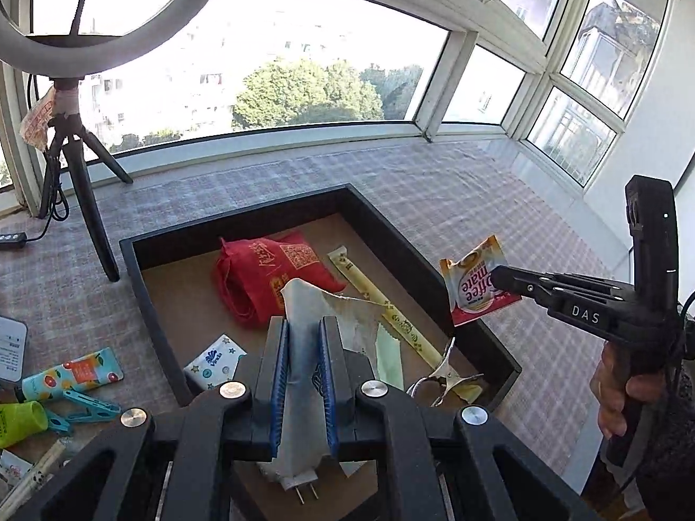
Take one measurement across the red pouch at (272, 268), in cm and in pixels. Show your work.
Physical size ≈ 11.4 cm
Edge pixels: (218, 294), (313, 249)
Apparent size = sqrt((313 - 218)^2 + (294 - 249)^2) = 105 px
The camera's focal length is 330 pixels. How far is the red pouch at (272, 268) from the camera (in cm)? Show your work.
Distance = focal length * physical size / apparent size = 330 * 11.4 / 105 = 35.8 cm
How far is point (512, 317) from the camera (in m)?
0.421
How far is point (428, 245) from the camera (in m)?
0.491
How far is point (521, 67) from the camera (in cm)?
89.8
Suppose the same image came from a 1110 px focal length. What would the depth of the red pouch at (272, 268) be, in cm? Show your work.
Distance = focal length * physical size / apparent size = 1110 * 11.4 / 105 = 120.5 cm
